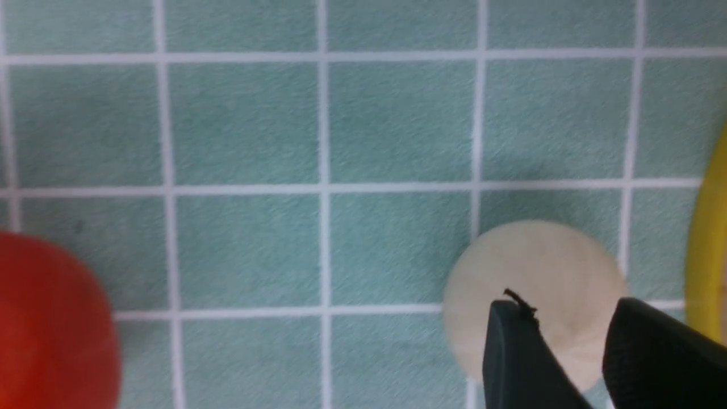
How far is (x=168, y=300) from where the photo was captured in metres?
0.160

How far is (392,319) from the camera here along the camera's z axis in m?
0.164

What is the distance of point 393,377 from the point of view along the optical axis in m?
0.166

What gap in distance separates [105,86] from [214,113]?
32mm

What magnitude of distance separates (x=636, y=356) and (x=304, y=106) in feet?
0.351

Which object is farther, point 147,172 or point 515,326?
point 147,172

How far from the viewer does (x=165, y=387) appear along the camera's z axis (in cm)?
16.3

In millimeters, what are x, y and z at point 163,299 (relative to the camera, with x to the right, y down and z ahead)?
(-63, 27, 160)

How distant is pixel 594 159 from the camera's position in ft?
0.523

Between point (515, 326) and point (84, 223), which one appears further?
point (84, 223)

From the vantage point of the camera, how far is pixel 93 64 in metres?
0.150

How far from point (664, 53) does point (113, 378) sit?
181 millimetres

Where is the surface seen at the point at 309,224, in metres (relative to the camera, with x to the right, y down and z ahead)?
(-0.018, 0.004, 0.159)

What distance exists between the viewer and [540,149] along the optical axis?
0.158 metres

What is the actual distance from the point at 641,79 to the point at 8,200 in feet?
0.637

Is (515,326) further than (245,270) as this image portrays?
No

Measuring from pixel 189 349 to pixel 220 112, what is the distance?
0.244ft

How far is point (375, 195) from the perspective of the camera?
158mm

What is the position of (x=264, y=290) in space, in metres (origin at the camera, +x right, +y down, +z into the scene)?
(-0.032, 0.025, 0.161)

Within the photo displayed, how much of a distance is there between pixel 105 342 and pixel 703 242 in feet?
0.576

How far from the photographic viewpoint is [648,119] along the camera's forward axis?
15.9 centimetres
